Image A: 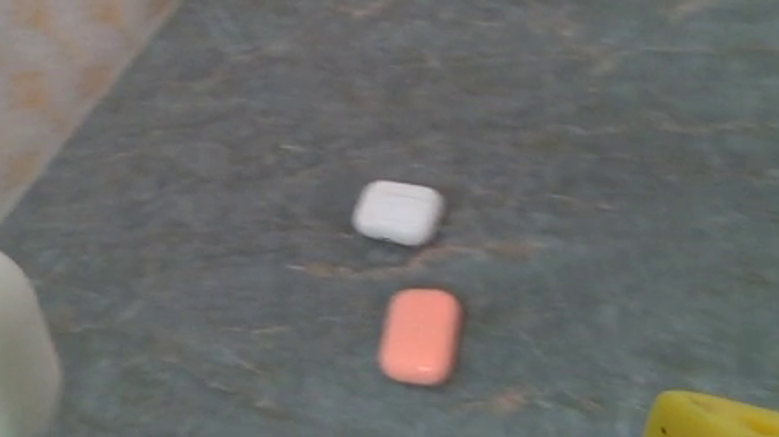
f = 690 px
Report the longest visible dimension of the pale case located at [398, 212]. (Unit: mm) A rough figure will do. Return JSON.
{"result_mm": 63}

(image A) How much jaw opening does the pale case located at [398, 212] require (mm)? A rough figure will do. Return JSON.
{"result_mm": 43}

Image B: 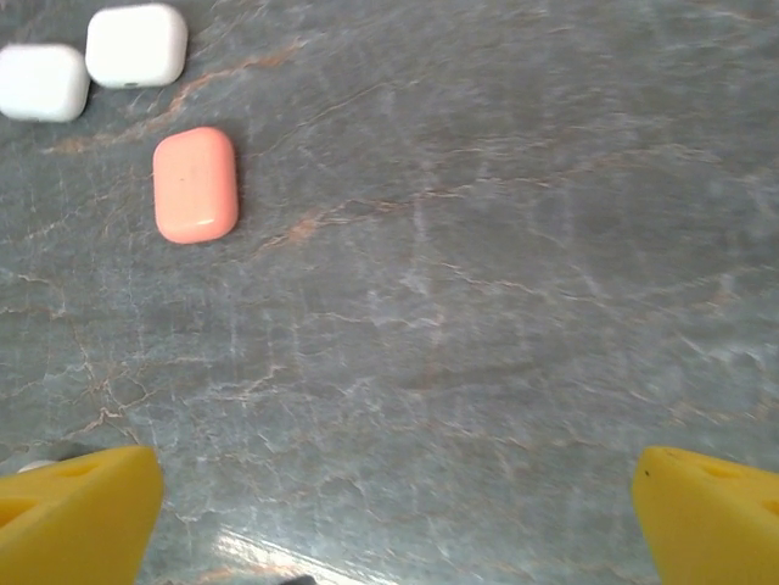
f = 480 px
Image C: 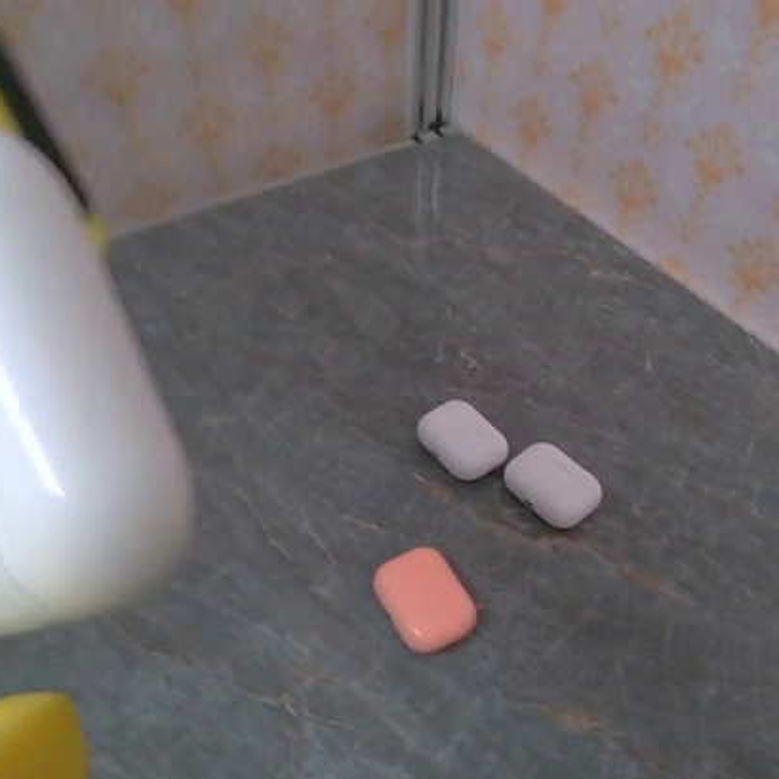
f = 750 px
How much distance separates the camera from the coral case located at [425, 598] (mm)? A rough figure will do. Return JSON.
{"result_mm": 411}

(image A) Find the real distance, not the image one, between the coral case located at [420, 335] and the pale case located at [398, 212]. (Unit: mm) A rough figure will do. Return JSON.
{"result_mm": 95}

